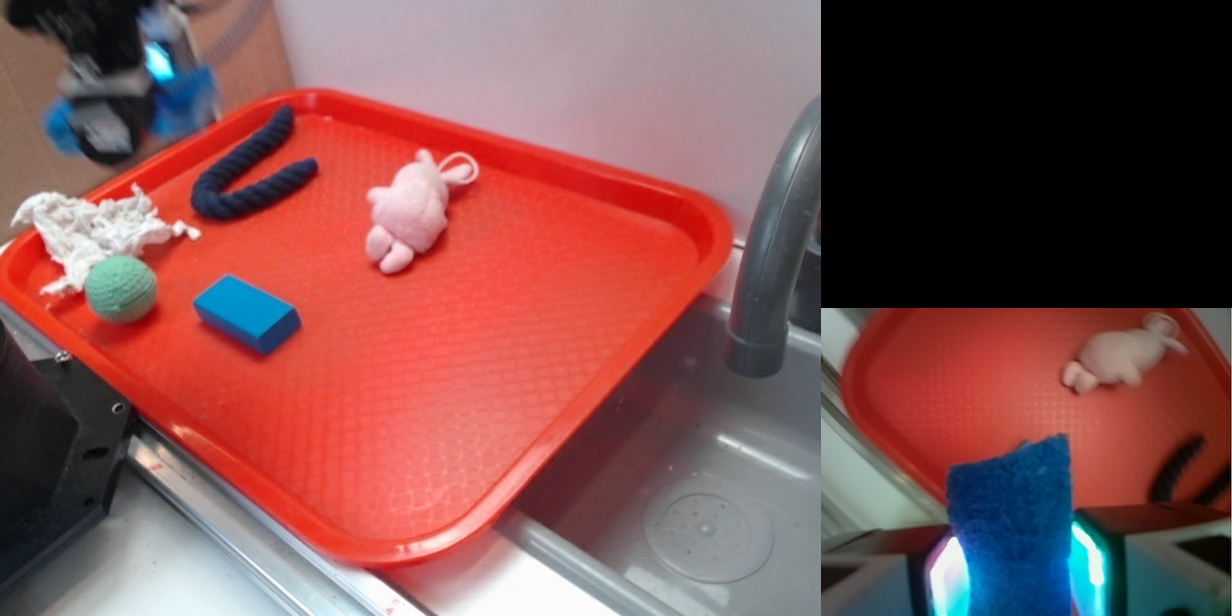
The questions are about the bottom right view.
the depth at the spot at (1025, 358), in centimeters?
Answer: Depth: 18.2 cm.
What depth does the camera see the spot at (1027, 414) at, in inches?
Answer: It's 7.5 in away.
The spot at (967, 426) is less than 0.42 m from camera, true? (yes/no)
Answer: Yes
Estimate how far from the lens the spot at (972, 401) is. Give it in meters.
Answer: Looks like 0.187 m.
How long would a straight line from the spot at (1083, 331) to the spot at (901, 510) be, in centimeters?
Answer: Best guess: 23.6 cm.
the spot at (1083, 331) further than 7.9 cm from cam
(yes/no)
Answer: Yes
